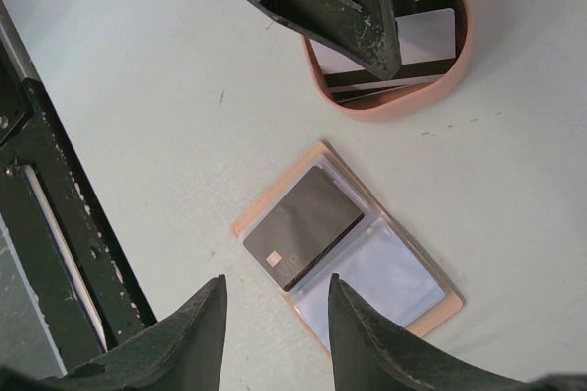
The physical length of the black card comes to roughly 8.4 cm.
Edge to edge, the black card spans 5.3 cm.
